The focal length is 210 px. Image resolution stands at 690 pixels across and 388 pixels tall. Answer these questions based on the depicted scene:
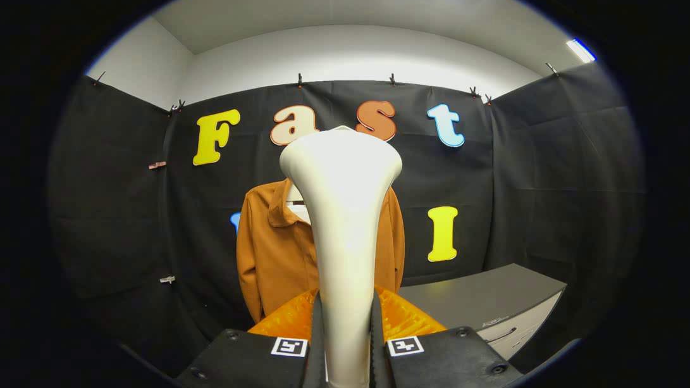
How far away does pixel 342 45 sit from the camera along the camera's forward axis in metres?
1.008

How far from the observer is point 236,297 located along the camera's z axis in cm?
79.6

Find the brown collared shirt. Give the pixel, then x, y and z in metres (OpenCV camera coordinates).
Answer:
[274, 249], at (-0.170, 0.150, 0.462)

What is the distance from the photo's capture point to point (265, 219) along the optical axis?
18.71 inches

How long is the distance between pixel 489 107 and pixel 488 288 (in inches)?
45.32

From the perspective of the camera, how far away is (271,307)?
1.404 feet

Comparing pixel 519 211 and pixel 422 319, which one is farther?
pixel 519 211

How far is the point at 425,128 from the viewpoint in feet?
2.985

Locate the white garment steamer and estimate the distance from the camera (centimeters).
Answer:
(344, 236), 11.2 centimeters

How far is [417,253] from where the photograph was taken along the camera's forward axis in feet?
2.954

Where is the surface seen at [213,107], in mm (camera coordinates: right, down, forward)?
(-713, -540, 861)

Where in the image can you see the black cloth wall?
(129, 217)

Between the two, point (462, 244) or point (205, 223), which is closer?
point (205, 223)

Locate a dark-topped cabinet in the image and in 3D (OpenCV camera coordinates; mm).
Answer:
(477, 296), at (368, 325, 420)

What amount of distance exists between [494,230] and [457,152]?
52.8 cm

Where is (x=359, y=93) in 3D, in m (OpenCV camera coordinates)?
(0.070, -0.578, 0.922)

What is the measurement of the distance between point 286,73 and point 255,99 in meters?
0.261

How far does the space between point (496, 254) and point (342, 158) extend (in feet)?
3.894

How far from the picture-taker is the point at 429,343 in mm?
57

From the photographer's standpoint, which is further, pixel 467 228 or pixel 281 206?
pixel 467 228

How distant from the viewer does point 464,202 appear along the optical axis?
0.911 m
